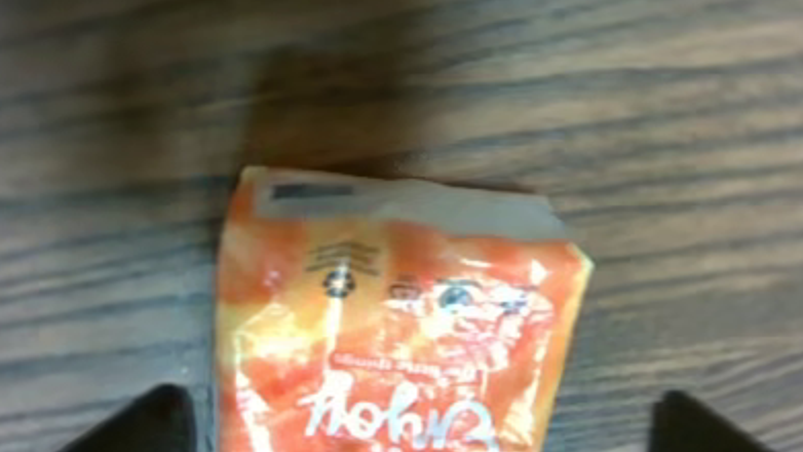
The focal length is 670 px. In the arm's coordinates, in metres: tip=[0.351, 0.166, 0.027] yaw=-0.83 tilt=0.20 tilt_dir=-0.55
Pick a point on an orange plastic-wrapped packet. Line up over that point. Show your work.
Orange plastic-wrapped packet: pixel (403, 282)
Where the gripper would land: (419, 398)
Error right in the picture ≈ -0.001 m
Error up in the picture ≈ 0.020 m
Picture right, in the arm's axes = (cos(yaw), sin(yaw)) = (cos(-0.83), sin(-0.83)) = (0.675, -0.738)
Picture up, in the arm's axes = (-sin(yaw), cos(yaw)) = (0.738, 0.675)
Move = error right · picture right + error up · picture up = -0.001 · (0.675, -0.738) + 0.020 · (0.738, 0.675) = (0.014, 0.014) m
New position = tip + move = (0.351, 0.166) + (0.014, 0.014) = (0.365, 0.180) m
Length of the move = √(0.014² + 0.014²) = 0.01980 m
Lined up before the move (within 0.02 m)? 0.01980 < 0.02, so yes
